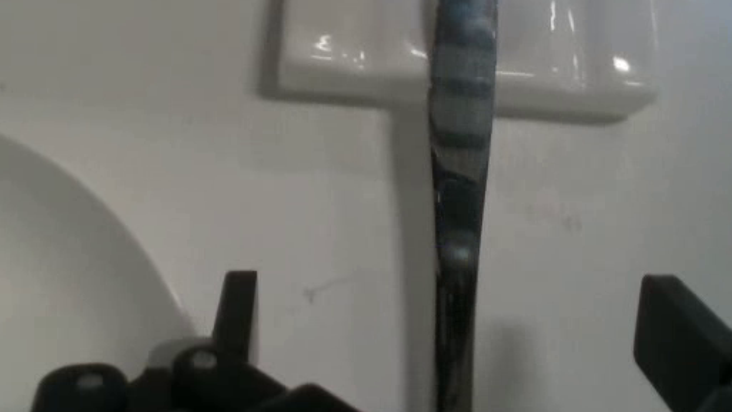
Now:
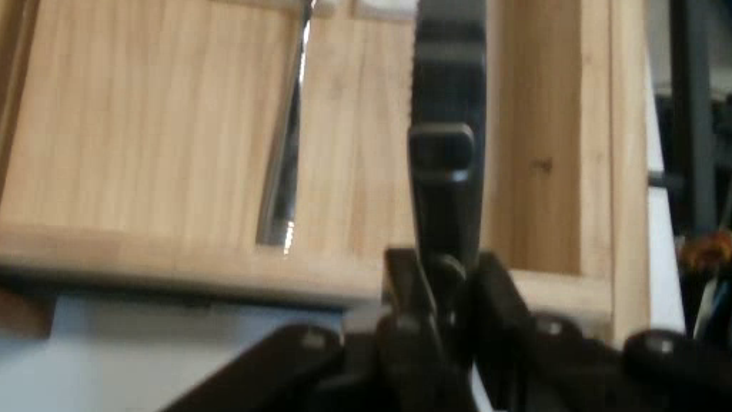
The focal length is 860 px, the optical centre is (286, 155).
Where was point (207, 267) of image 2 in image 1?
out of view
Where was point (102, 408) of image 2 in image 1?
out of view
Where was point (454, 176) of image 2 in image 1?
moved
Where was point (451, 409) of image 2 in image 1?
on the gripper
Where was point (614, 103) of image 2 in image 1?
out of view
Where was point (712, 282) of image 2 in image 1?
out of view
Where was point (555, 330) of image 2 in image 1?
on the gripper
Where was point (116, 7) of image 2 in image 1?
out of view
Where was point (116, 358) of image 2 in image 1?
out of view
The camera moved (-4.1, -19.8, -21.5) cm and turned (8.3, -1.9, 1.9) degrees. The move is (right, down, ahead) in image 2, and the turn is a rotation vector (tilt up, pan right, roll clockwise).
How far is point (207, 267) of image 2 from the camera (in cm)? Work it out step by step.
Same point in image 1: out of view, so can't triangulate
Depth by eye ~ 39.0 cm
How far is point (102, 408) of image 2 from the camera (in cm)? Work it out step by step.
Same point in image 1: out of view, so can't triangulate
Depth by eye ~ 48.5 cm
